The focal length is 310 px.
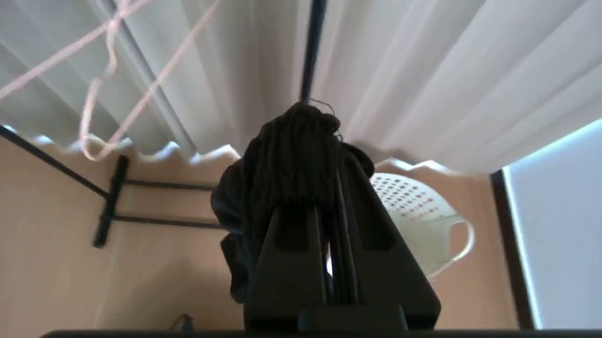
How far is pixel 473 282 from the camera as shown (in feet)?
4.323

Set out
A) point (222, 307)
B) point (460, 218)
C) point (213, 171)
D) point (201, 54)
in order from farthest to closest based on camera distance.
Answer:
1. point (213, 171)
2. point (222, 307)
3. point (460, 218)
4. point (201, 54)

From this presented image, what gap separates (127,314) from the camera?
3.763ft

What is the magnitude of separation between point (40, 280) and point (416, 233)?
1.485m

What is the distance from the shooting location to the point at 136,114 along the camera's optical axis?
3.621 ft

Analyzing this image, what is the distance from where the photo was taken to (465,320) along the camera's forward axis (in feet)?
4.097

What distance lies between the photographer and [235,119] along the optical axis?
3.667ft

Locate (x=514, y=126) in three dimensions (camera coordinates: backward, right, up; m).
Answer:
(-1.085, 0.770, 0.156)

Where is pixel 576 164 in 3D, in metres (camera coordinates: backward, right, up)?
(-1.078, 0.984, 0.017)

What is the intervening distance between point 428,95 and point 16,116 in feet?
5.156

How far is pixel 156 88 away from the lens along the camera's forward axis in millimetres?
921

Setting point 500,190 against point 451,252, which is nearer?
point 451,252

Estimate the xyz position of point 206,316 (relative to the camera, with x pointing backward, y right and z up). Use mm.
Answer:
(-1168, -362, -569)

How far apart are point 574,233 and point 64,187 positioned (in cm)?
202.5

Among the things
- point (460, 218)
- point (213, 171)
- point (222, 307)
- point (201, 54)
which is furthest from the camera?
point (213, 171)

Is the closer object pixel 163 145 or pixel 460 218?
pixel 460 218

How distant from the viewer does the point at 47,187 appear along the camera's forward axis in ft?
4.312

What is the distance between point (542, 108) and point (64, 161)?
1.900m

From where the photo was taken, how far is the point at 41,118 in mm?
1195

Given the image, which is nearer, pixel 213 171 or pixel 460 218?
pixel 460 218

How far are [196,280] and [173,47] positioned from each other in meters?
0.879

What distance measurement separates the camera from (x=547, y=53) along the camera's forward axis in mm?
760

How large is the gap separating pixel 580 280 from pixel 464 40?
94.0 centimetres
